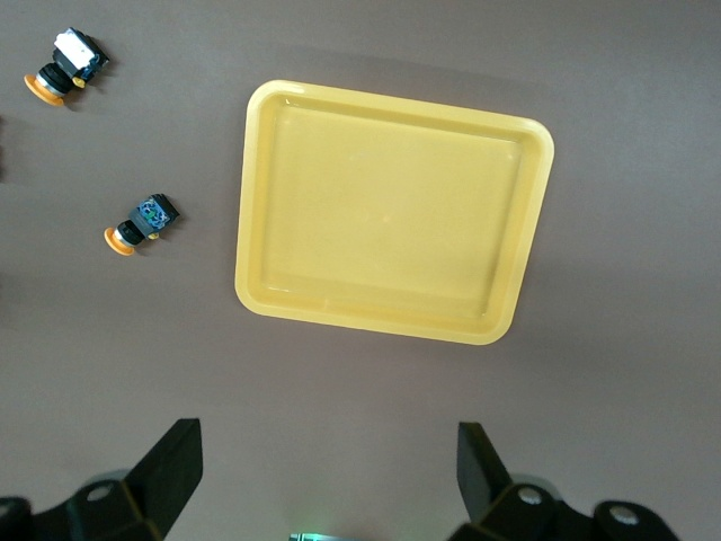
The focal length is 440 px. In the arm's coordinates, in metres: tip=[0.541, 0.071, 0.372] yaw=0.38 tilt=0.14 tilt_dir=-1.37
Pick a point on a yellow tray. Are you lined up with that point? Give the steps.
Yellow tray: pixel (389, 209)
Where the gripper would land: (358, 245)
Offset right in the image ≈ 0.036 m
Offset up in the image ≈ 0.043 m
Image right, in the arm's axes = (cos(yaw), sin(yaw)) = (cos(0.38), sin(0.38)) = (0.929, 0.371)
Image up, in the arm's axes = (-sin(yaw), cos(yaw)) = (-0.371, 0.929)
Move = offset right · image right + offset up · image up = 0.036 · (0.929, 0.371) + 0.043 · (-0.371, 0.929) = (0.017, 0.053) m
Target = tip + move = (0.541, 0.071) + (0.017, 0.053) = (0.558, 0.124) m
Length of the move = √(0.017² + 0.053²) = 0.056 m
Lined up (within 0.02 m)? 0.056 ≥ 0.02, so no
